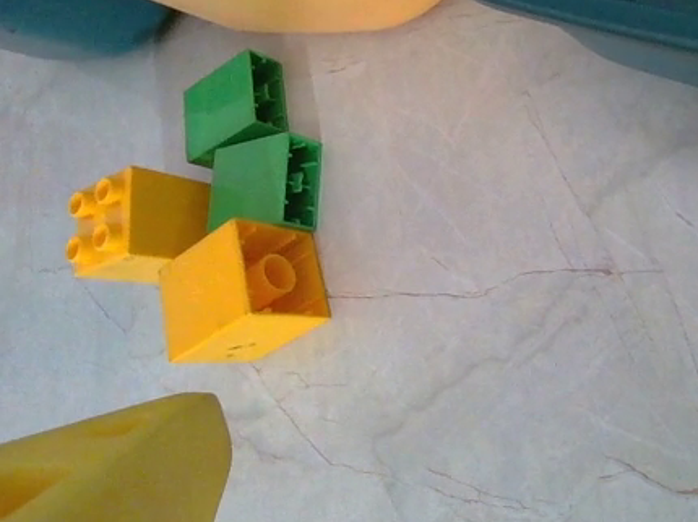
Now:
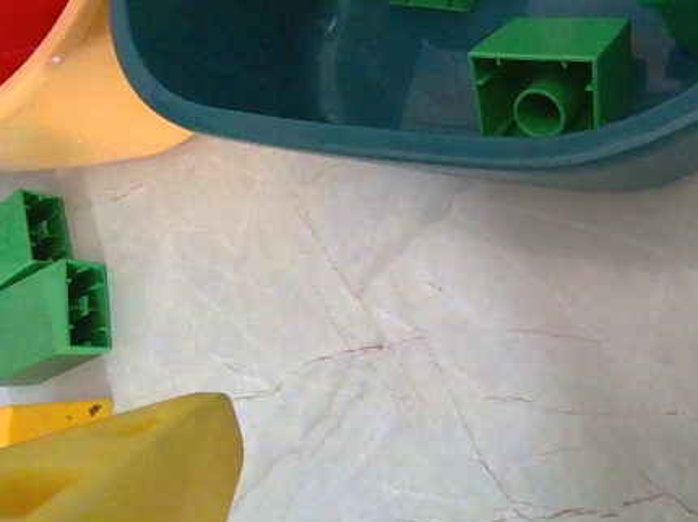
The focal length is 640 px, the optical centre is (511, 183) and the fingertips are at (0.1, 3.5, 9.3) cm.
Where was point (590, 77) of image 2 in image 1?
out of view
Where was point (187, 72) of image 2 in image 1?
out of view
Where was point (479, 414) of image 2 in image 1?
out of view
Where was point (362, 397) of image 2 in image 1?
[581, 321]
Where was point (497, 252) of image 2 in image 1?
out of view
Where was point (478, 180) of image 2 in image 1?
out of view
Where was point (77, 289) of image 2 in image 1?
[294, 164]
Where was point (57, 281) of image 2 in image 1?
[280, 153]
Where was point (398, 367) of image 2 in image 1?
[626, 297]
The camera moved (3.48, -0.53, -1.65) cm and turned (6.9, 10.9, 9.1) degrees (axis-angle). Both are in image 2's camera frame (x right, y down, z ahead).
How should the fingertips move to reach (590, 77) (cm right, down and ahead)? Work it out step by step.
In image 1: out of view, so can't triangulate
Depth ≈ 15.1 cm
Right of the camera = (x − centre x) × depth / focal length = (590 − 511) × 15.1 / 640 = 1.9 cm
Down from the camera = (y − centre y) × depth / focal length = (77 − 183) × 15.1 / 640 = -2.5 cm
Offset = (right, down, depth) − fingertips = (1.9, -2.5, 15.1) − (0.1, 3.5, 9.3) = (1.8, -6.0, 5.8) cm
Is that point where the fingertips would close? no
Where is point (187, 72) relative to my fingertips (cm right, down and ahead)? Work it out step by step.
In image 1: out of view, so can't triangulate
Depth ≈ 15.9 cm
Right of the camera = (x − centre x) × depth / focal length = (187 − 511) × 15.9 / 640 = -8.0 cm
Down from the camera = (y − centre y) × depth / focal length = (72 − 183) × 15.9 / 640 = -2.8 cm
Offset = (right, down, depth) − fingertips = (-8.0, -2.8, 15.9) − (0.1, 3.5, 9.3) = (-8.1, -6.3, 6.6) cm
Is that point where the fingertips would close? no
